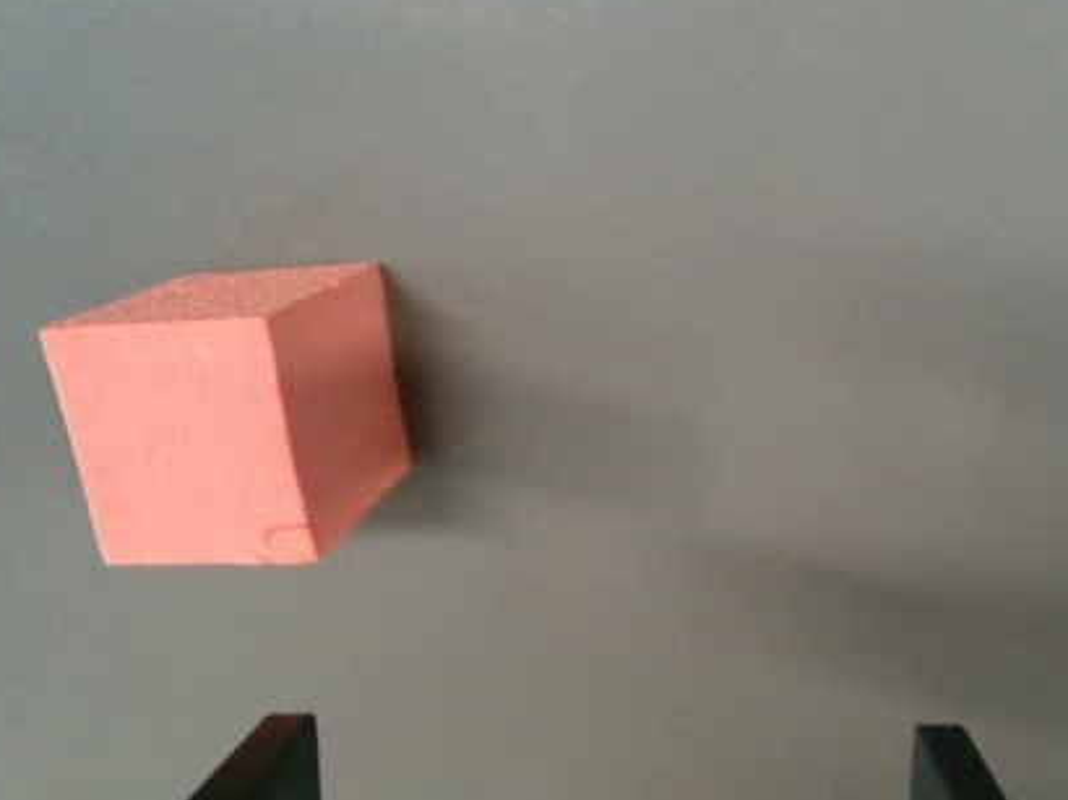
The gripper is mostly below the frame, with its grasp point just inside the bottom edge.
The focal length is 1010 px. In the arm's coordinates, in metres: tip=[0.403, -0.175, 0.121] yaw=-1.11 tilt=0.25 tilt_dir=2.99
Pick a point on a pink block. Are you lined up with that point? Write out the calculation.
Pink block: at (230, 402)
Where the gripper would land: (707, 484)
Offset right in the picture ≈ -0.104 m
Offset up in the picture ≈ 0.040 m
Picture right, in the arm's axes = (cos(yaw), sin(yaw)) = (cos(-1.11), sin(-1.11)) = (0.445, -0.896)
Picture up, in the arm's axes = (-sin(yaw), cos(yaw)) = (0.896, 0.445)
Move = offset right × picture right + offset up × picture up = -0.104 × (0.445, -0.896) + 0.040 × (0.896, 0.445) = (-0.010, 0.111) m
Target = tip + move = (0.403, -0.175) + (-0.010, 0.111) = (0.393, -0.064) m
Distance to move = √((-0.010)² + 0.111²) = 0.111 m
Lined up (within 0.02 m)? 0.111 ≥ 0.02, so no
